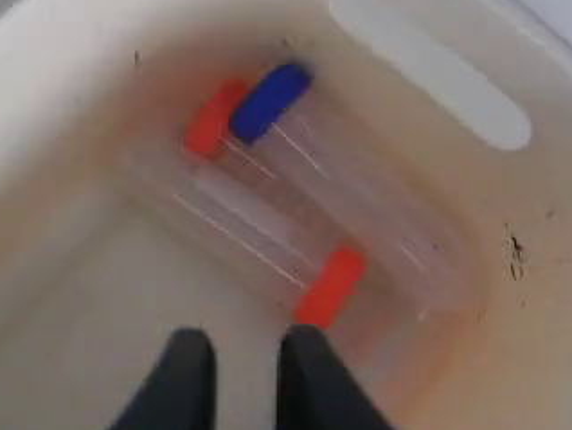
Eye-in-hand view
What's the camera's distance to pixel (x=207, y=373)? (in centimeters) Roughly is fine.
Roughly 10 centimeters
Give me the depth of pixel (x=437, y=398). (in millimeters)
Roughly 337 millimeters
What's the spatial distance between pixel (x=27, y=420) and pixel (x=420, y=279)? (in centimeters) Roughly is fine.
Roughly 16 centimeters
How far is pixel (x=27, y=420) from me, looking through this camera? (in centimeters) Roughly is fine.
Roughly 32 centimeters
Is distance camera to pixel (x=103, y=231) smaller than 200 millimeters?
No
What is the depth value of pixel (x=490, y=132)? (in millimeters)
Roughly 272 millimeters
